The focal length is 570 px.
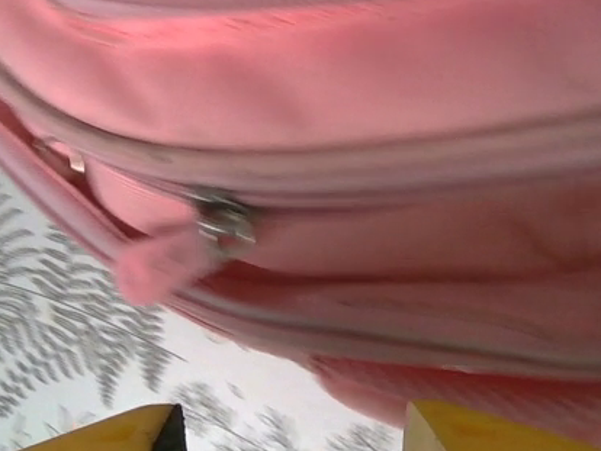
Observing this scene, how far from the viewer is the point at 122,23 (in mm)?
102

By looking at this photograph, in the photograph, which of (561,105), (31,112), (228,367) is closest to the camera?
(561,105)

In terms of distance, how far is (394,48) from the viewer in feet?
0.312

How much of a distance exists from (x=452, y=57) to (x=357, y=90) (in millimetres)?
16

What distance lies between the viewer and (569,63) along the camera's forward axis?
0.092m

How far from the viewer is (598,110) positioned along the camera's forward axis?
3.60 inches

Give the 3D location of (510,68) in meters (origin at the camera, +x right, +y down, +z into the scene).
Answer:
(0.034, -0.026, 0.093)

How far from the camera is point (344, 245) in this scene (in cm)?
11.5

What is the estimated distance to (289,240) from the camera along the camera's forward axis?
114 millimetres

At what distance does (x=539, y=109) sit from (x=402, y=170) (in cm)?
2.4

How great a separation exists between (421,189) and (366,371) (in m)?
0.050

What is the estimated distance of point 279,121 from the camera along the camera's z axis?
0.326ft

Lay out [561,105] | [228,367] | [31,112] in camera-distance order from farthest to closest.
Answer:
[228,367] → [31,112] → [561,105]

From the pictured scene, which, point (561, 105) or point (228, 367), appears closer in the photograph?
point (561, 105)

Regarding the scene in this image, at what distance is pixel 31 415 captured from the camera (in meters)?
0.211

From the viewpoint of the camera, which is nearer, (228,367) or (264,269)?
(264,269)

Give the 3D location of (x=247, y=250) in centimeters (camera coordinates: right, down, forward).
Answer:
(-1.1, 0.5, 11.4)

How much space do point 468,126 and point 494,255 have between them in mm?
32

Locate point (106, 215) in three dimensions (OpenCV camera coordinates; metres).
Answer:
(-0.046, -0.002, 0.132)

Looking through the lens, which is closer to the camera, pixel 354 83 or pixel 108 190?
pixel 354 83

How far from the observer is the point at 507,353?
117 mm

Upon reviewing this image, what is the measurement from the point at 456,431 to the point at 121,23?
8.8 centimetres

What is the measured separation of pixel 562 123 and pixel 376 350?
0.193 ft
